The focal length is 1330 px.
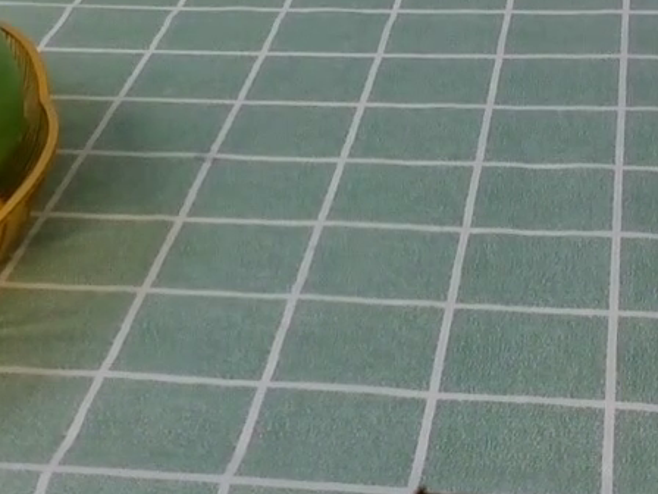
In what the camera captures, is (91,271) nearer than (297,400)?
No

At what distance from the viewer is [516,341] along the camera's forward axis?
37.5 cm

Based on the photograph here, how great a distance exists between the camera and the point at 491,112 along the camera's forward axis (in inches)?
18.94

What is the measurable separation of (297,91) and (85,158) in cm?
8.4

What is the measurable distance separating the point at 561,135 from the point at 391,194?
6.8cm

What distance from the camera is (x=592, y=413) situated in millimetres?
349

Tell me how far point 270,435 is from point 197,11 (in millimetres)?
266

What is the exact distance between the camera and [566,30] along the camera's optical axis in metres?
0.526

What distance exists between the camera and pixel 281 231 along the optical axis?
43.0cm

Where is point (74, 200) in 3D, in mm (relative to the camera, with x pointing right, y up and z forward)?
(-87, 16, 456)

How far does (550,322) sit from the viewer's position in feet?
1.251

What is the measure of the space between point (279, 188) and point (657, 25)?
0.178 meters

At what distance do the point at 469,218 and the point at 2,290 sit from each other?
149 mm

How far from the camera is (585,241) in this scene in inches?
16.19

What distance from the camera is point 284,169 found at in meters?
0.461

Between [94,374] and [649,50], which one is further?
[649,50]

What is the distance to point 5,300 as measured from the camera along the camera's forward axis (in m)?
0.412

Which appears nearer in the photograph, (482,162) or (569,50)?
(482,162)

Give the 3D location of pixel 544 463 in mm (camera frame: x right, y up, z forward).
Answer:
(55, -55, 336)

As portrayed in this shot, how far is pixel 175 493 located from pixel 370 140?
17.6cm

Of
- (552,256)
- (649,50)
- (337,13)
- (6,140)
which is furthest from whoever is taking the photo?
(337,13)

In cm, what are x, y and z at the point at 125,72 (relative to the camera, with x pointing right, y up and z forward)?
(-8.0, 6.9, 52.8)

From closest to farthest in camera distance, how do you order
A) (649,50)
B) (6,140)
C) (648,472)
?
1. (648,472)
2. (6,140)
3. (649,50)
